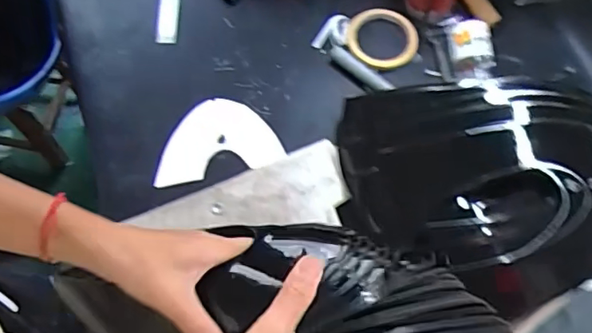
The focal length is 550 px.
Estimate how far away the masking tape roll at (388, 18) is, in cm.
77.5
